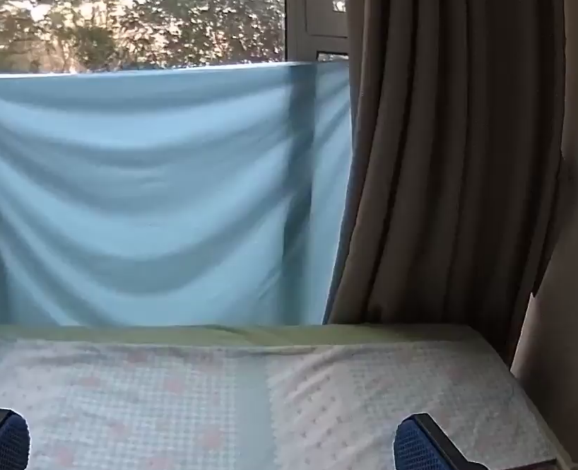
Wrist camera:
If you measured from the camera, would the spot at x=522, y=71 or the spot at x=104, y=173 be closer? spot at x=522, y=71
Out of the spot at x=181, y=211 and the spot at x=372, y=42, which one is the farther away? spot at x=181, y=211
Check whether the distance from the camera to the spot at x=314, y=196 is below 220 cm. yes
